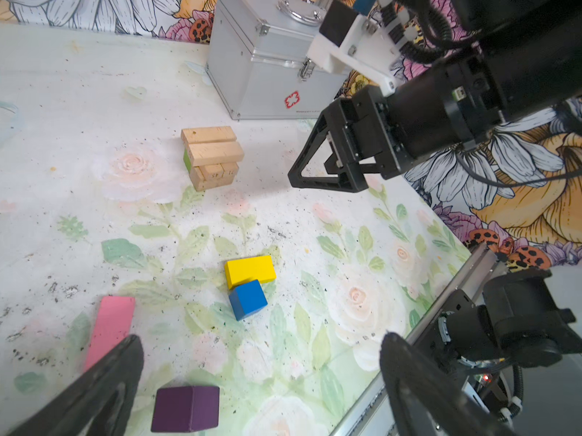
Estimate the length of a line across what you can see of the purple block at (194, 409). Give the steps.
Physical size: about 5.7 cm
Endpoints: (154, 409), (219, 409)
Size in pixels = 219 - 154 = 65 px
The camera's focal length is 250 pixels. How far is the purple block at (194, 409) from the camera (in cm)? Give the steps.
Depth = focal length * physical size / size in pixels = 250 * 5.7 / 65 = 21.9 cm
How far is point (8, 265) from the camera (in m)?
0.23
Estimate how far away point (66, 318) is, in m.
0.23
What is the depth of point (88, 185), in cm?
30.5
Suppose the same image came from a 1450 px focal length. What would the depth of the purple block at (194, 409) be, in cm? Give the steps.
Depth = focal length * physical size / size in pixels = 1450 * 5.7 / 65 = 127.2 cm
